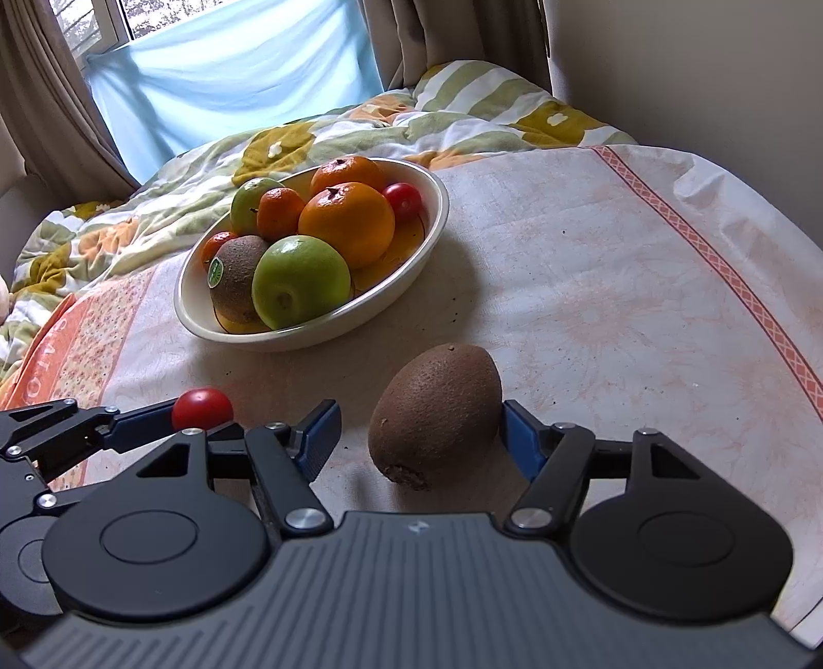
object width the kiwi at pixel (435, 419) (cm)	4.7
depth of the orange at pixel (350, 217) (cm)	21.5
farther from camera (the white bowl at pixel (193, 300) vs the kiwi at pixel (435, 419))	white bowl
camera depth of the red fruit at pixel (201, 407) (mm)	148
